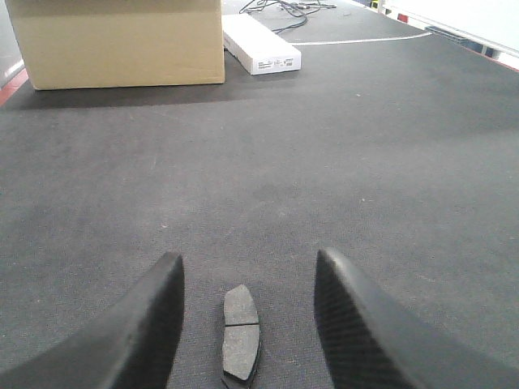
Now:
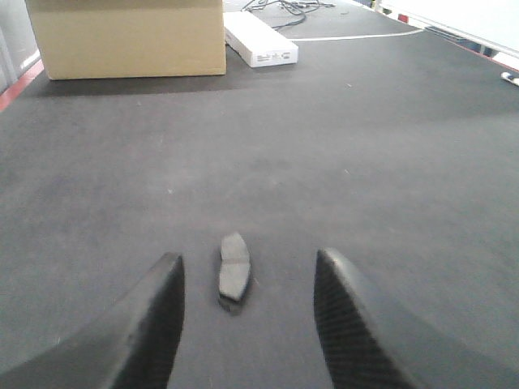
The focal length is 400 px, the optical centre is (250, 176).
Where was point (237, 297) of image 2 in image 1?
[245, 377]
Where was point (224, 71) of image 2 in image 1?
[223, 80]
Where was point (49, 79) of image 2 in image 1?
[34, 89]
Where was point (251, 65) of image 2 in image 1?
[252, 72]
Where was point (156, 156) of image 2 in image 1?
[149, 181]
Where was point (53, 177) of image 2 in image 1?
[30, 209]
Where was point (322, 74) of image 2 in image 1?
[328, 82]
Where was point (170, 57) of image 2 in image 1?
[165, 64]
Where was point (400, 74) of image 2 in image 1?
[412, 82]
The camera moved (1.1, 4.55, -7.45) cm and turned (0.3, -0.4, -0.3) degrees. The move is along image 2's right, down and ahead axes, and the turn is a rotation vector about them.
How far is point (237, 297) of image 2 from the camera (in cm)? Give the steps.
Same point in image 1: (245, 377)
Lens distortion: small
Corrected for the turn = (245, 377) rotated by (-0.3, 0.4, 0.3) degrees = (247, 380)
Shift in y = 380 - 297 = 83 px
Pixels from centre = 380 - 176 = 204 px
Depth = (focal length × move down - pixels from centre × move ahead) / shift = (400 × 4.55 - 204 × (-7.45)) / 83 = (1820 - (-1519.8)) / 83 = 3339.8 / 83 = 40.2 cm
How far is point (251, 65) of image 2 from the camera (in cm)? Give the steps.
Same point in image 1: (252, 72)
Lens distortion: small
Corrected for the turn = (252, 72) rotated by (-0.3, 0.4, 0.3) degrees = (255, 74)
Shift in y = 74 - 65 = 9 px, too small to triangulate
Estimated depth ≈ 113.6 cm
